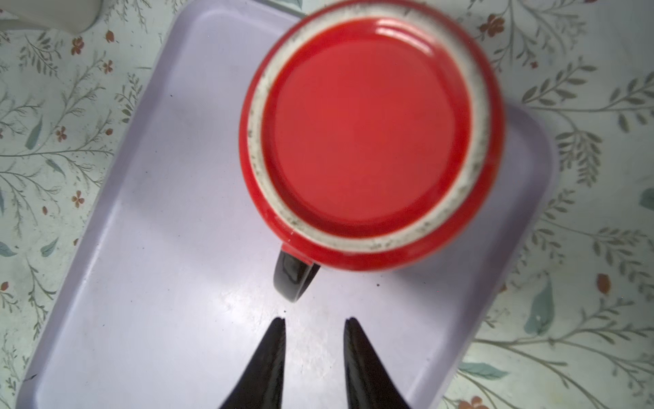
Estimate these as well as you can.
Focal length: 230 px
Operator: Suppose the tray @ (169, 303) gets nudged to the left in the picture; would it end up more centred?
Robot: No.
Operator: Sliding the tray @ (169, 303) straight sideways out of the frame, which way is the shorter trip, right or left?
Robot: Left.
